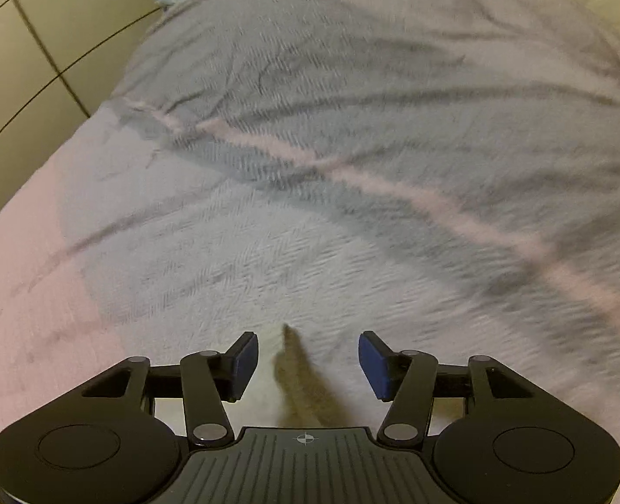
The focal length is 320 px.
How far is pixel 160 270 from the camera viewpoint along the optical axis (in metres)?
0.28

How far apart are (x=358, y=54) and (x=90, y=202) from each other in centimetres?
43.6

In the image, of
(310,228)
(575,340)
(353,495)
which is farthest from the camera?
(310,228)

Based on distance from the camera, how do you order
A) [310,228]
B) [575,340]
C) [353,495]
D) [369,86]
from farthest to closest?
[369,86] > [310,228] > [575,340] > [353,495]

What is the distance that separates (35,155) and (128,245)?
1.46 metres

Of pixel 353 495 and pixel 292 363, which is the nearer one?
pixel 353 495

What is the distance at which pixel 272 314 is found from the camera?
21.7 cm

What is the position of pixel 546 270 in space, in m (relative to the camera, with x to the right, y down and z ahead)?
(0.157, 0.012, 0.175)

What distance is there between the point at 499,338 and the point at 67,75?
68.16 inches

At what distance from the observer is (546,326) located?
156 millimetres

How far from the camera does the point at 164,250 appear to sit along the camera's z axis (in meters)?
0.29

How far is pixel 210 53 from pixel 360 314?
0.48 metres

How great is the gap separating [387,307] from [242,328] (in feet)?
0.32

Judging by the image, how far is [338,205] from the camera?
0.851 feet

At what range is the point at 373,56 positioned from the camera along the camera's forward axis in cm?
36.9

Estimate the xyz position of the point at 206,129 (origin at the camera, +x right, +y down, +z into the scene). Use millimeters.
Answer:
(-137, -164, 399)

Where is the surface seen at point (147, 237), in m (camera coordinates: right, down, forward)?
(-0.170, -0.015, 0.312)

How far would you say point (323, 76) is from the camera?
37.5 centimetres

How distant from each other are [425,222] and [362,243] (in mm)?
49

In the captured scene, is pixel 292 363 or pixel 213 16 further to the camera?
pixel 213 16

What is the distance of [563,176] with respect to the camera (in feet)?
0.68

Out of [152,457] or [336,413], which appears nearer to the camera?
[152,457]

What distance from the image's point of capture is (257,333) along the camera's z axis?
211 millimetres
